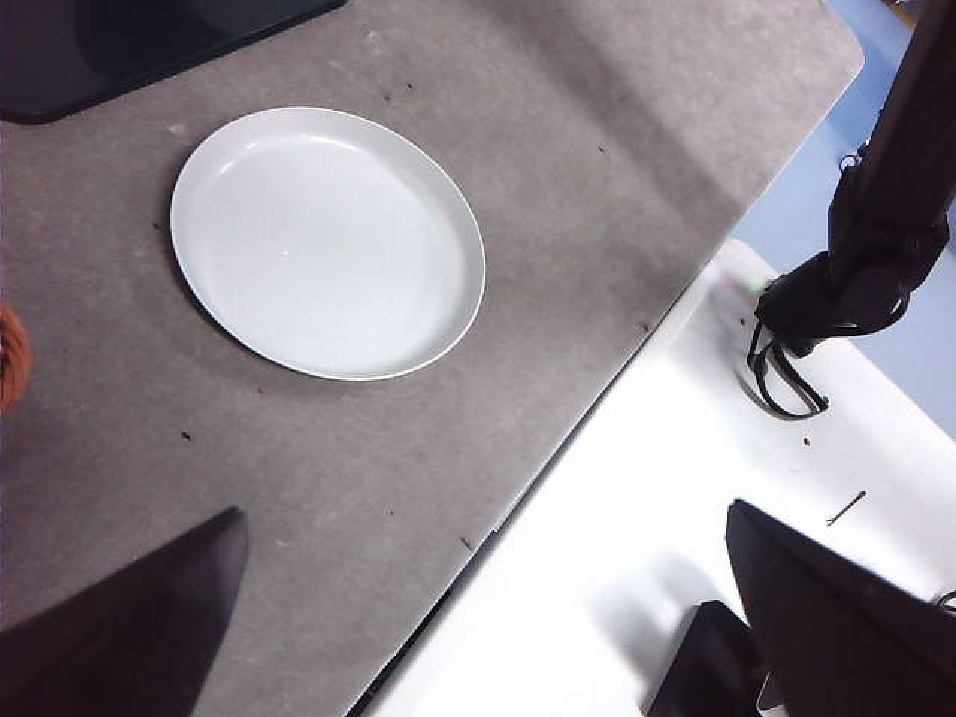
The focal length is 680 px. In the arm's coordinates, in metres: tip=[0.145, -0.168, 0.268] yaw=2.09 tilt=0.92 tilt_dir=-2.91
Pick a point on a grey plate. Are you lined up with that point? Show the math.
Grey plate: at (326, 241)
Where the gripper would land, going straight down: (307, 660)
Offset right in the picture ≈ -0.021 m (measured in the arm's xy plane; from this camera angle, the point appears right of the landing spot)
Offset up in the picture ≈ 0.233 m
Picture right, in the arm's axes = (cos(yaw), sin(yaw)) = (cos(2.09), sin(2.09)) = (-0.496, 0.868)
Picture up, in the arm's axes = (-sin(yaw), cos(yaw)) = (-0.868, -0.496)
Move = offset right × picture right + offset up × picture up = -0.021 × (-0.496, 0.868) + 0.233 × (-0.868, -0.496) = (-0.192, -0.134) m
New position = tip + move = (0.145, -0.168) + (-0.192, -0.134) = (-0.047, -0.302) m
Length of the move = √((-0.192)² + (-0.134)²) = 0.234 m
Lined up (within 0.02 m)? 0.234 ≥ 0.02, so no
